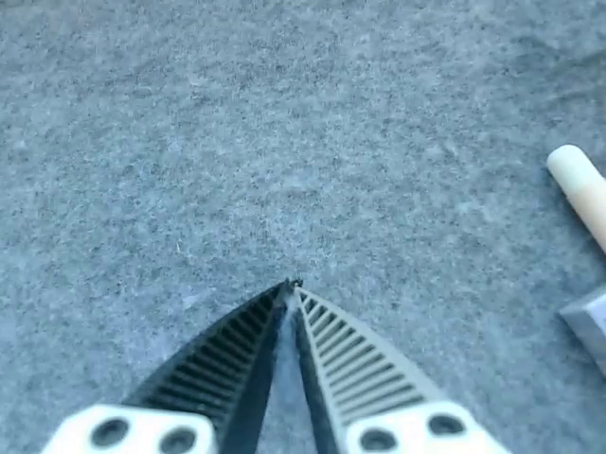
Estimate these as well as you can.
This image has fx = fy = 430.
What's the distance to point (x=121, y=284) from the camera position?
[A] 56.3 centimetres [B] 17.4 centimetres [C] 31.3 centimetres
B
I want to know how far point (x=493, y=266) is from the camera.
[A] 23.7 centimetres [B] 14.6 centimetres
B
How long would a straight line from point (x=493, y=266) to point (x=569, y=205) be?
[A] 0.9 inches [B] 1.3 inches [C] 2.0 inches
B
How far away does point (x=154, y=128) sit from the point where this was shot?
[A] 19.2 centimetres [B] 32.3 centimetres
A
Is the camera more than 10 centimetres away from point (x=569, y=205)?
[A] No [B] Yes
B
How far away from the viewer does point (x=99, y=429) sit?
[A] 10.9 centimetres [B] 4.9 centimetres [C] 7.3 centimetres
C
